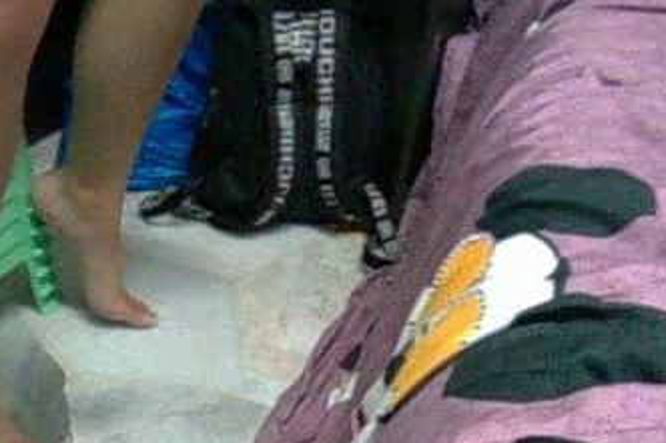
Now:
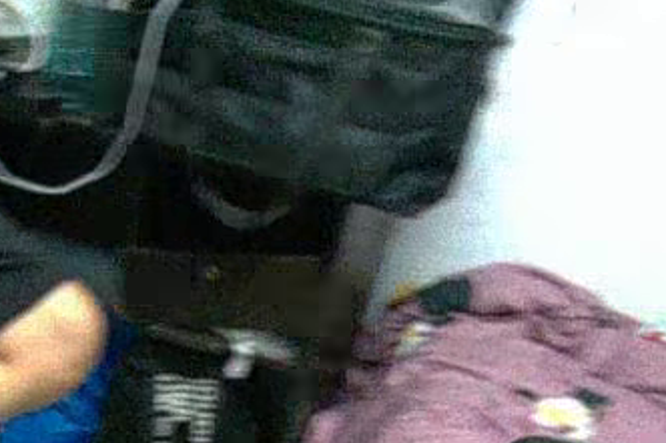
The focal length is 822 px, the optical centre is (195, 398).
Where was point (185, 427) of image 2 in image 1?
[307, 71]
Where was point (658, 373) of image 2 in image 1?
out of view
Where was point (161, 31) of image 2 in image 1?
out of view
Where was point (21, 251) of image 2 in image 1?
out of view
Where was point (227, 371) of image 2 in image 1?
out of view
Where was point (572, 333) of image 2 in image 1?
out of view
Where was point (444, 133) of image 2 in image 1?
out of view
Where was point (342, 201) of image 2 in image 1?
out of view
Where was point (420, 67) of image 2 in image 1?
out of view
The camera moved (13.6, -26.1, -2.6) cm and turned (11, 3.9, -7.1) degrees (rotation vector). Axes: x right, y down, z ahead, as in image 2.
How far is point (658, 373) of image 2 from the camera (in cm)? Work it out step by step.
In image 1: out of view, so can't triangulate
Depth ~ 118.8 cm
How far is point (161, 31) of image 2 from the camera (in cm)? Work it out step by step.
In image 1: out of view, so can't triangulate
Depth ~ 99.8 cm
